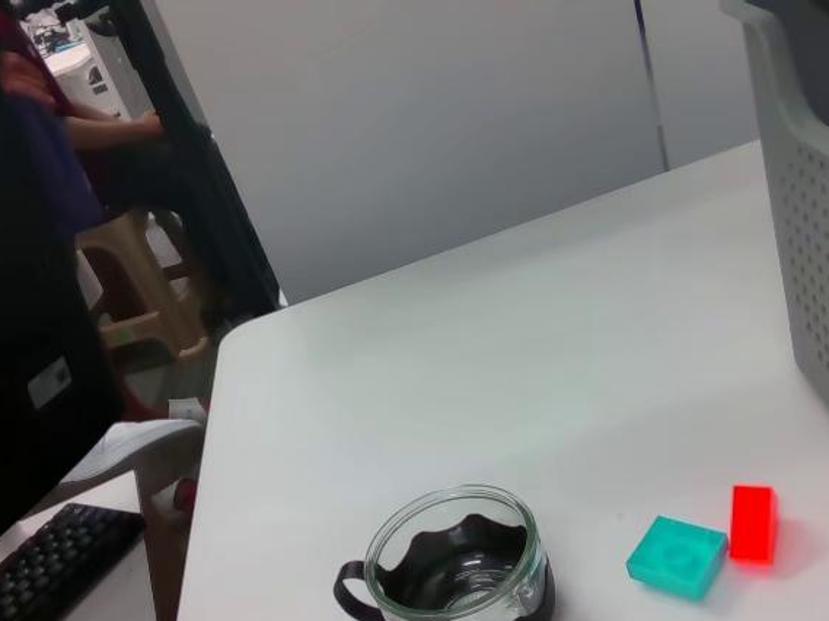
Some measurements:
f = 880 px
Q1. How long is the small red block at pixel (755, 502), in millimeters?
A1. That's around 31 millimeters.

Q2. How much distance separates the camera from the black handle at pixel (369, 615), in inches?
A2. Around 15 inches.

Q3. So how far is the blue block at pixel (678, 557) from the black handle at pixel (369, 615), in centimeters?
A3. It comes to 14 centimeters.

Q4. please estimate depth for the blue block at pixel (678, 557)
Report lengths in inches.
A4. Approximately 15 inches.

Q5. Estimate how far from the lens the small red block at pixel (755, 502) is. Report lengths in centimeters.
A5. The camera is 37 centimeters from the small red block at pixel (755, 502).

